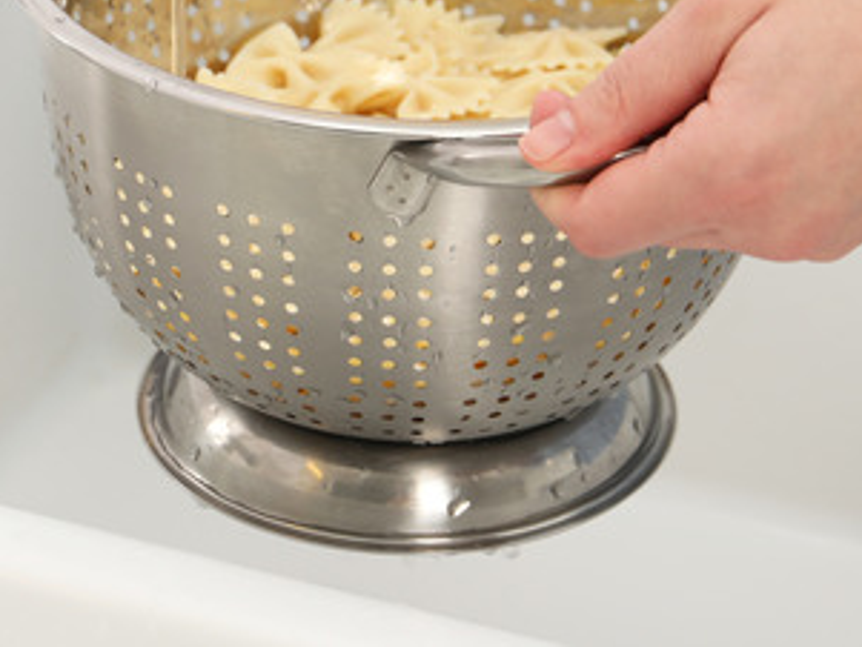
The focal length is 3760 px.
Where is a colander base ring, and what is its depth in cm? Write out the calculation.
Location: (405, 473)
Endpoints: (153, 450), (645, 473)
Apparent span = √((645 - 153)² + (473 - 450)²) = 493 px
True span ≈ 13.7 cm
Distance = focal length × true span / apparent span = 3760 × 13.7 / 493 = 104.5 cm
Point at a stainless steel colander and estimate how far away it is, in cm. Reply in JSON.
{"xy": [339, 196], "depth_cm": 94.8}
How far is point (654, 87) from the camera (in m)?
0.934
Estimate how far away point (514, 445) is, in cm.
105.1
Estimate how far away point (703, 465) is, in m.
1.215
